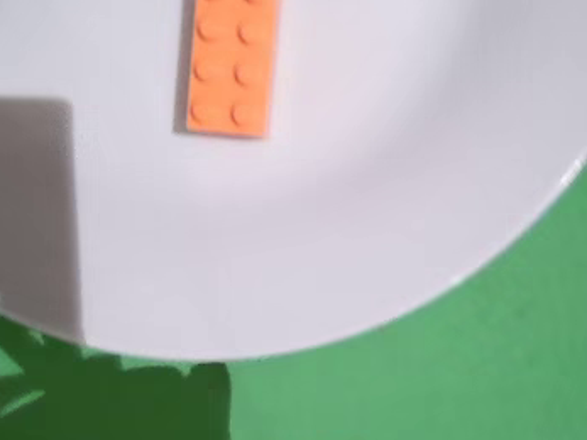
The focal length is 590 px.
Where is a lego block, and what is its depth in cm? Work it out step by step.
Pixel: (235, 21)
Edges: (193, 48), (272, 55)
Size in pixels = √((272 − 193)² + (55 − 48)²) = 79 px
True size ≈ 1.8 cm
Distance = focal length × true size ÷ size in pixels = 590 × 1.8 ÷ 79 = 13.4 cm
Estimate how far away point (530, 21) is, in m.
0.130
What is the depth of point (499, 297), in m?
0.146
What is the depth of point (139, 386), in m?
0.152
